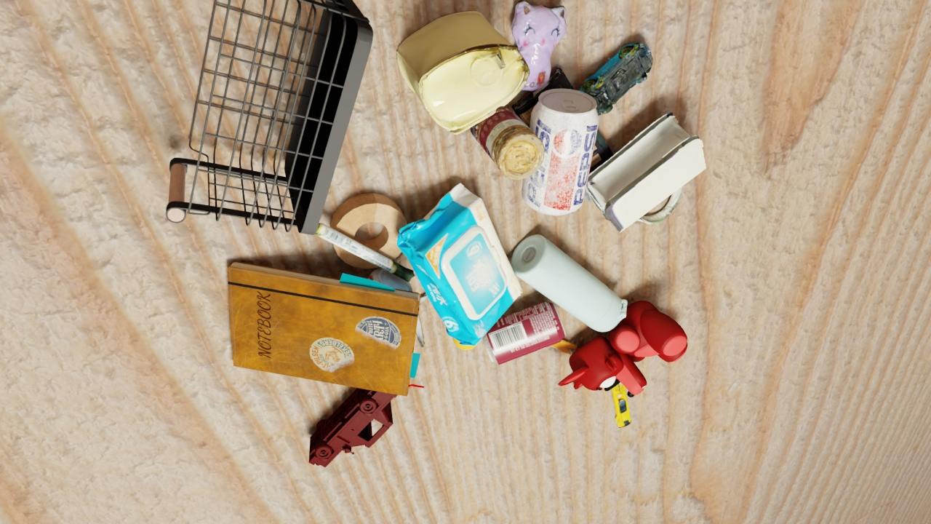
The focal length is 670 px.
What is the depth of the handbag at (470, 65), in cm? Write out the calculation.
Edges: (431, 21), (494, 113)
Real size parallel to the image plane ≈ 11.6 cm
Size in pixels = √((494 - 431)² + (113 - 21)²) = 112 px
Distance from the camera = focal length · real size / size in pixels = 670 · 11.6 / 112 = 69.4 cm
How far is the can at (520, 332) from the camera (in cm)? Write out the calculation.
Edges: (487, 348), (560, 321)
Real size parallel to the image plane ≈ 11.3 cm
Size in pixels = √((560 - 487)² + (348 - 321)²) = 78 px
Distance from the camera = focal length · real size / size in pixels = 670 · 11.3 / 78 = 97.1 cm
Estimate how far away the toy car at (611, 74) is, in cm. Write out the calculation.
Edges: (594, 98), (649, 49)
Real size parallel to the image plane ≈ 9.0 cm
Size in pixels = √((649 - 594)² + (98 - 49)²) = 74 px
Distance from the camera = focal length · real size / size in pixels = 670 · 9.0 / 74 = 81.5 cm
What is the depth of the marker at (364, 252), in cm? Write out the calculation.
Edges: (317, 228), (413, 276)
Real size parallel to the image plane ≈ 13.0 cm
Size in pixels = √((413 - 317)² + (276 - 228)²) = 107 px
Distance from the camera = focal length · real size / size in pixels = 670 · 13.0 / 107 = 81.4 cm
